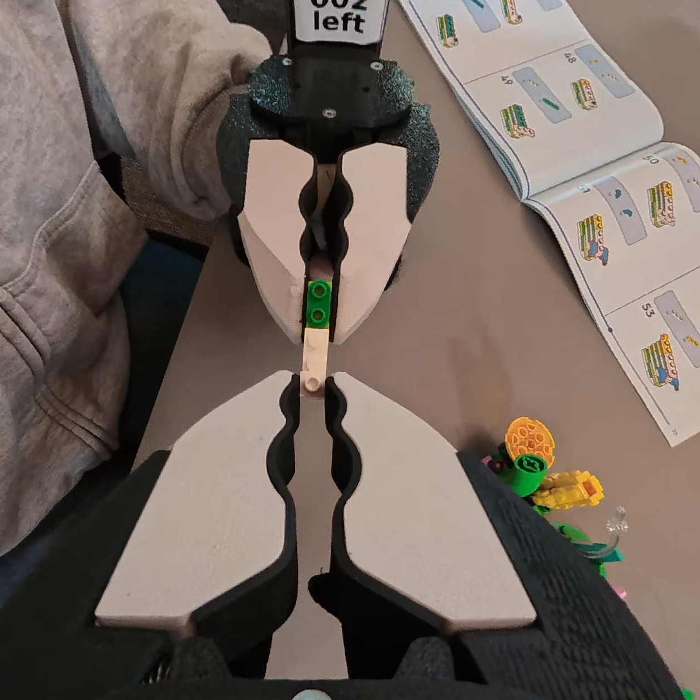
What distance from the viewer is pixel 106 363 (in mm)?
338

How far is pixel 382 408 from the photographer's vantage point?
0.357 feet

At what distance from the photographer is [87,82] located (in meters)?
0.290

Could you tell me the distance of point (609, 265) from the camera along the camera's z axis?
13.02 inches

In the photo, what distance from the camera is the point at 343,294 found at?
15.7 cm

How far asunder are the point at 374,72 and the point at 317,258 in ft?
0.275

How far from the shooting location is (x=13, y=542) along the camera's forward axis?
0.285 meters

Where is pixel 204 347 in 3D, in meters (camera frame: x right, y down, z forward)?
(-0.092, 0.000, 0.276)

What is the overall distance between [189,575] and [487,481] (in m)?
0.057

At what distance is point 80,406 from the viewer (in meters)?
0.314

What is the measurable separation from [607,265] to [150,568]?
1.137ft

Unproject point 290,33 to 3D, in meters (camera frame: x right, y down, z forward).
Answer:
(-0.028, -0.141, 0.222)

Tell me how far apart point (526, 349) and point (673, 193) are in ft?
0.509

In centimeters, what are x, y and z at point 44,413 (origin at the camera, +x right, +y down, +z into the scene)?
(-21.0, 4.4, 29.1)

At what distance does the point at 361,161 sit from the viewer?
0.628 ft

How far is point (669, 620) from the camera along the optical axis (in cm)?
26.7

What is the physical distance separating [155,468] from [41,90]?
0.248m
